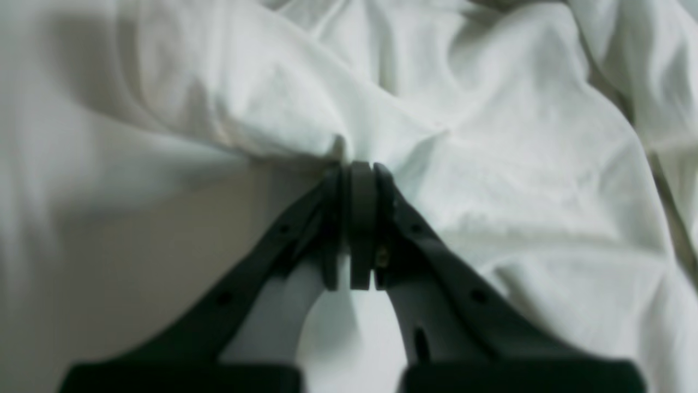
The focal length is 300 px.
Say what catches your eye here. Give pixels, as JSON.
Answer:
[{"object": "cloth", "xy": [491, 164]}]

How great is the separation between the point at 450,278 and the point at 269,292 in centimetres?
4.1

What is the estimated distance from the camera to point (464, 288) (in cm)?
6.5

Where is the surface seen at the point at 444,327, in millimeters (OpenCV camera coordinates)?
(20, 28, 65)

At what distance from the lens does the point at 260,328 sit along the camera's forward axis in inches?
2.55

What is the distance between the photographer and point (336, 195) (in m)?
0.099

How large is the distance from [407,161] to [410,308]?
0.070 metres

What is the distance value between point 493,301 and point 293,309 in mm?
52

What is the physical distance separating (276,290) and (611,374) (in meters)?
0.063

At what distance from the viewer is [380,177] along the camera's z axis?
0.347 feet

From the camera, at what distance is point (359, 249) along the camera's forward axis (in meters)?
0.097

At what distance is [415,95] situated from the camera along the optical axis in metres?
0.139

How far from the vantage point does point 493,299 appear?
0.063 metres

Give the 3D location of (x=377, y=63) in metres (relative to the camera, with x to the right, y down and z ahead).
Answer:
(0.010, -0.065, 0.140)

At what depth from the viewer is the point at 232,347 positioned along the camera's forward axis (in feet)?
0.176
